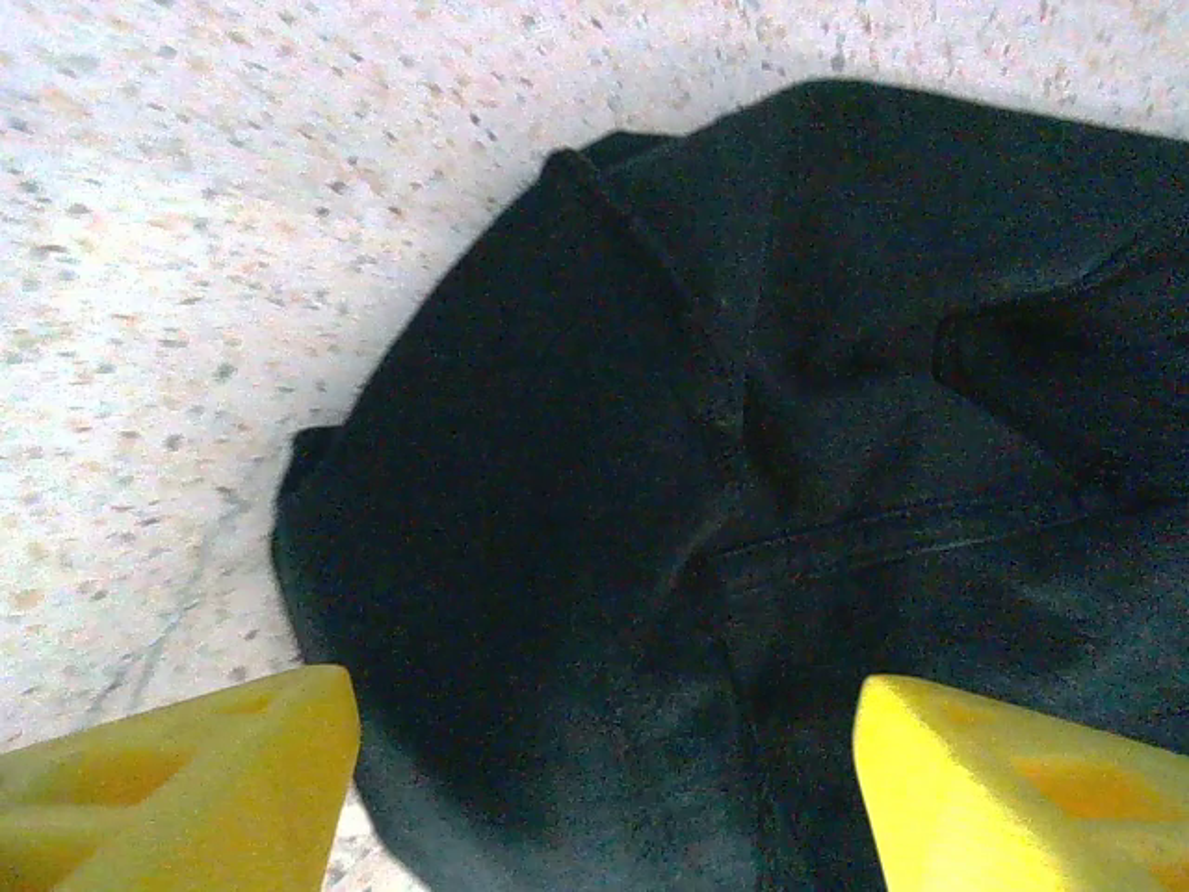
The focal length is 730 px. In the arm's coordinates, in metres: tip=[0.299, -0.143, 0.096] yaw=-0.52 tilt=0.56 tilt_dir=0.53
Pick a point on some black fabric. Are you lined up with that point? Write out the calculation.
Black fabric: pixel (794, 404)
Spot straight below the gripper: (502, 590)
Error right in the picture ≈ 0.077 m
Error up in the picture ≈ 0.046 m
Picture right, in the arm's axes = (cos(yaw), sin(yaw)) = (cos(-0.52), sin(-0.52)) = (0.868, -0.497)
Picture up, in the arm's axes = (-sin(yaw), cos(yaw)) = (0.497, 0.868)
Move = error right × picture right + error up × picture up = 0.077 × (0.868, -0.497) + 0.046 × (0.497, 0.868) = (0.090, 0.002) m
Goal = tip + move = (0.299, -0.143) + (0.090, 0.002) = (0.389, -0.141) m
Length of the move = √(0.090² + 0.002²) = 0.090 m
Lined up (within 0.02 m)? 0.090 ≥ 0.02, so no
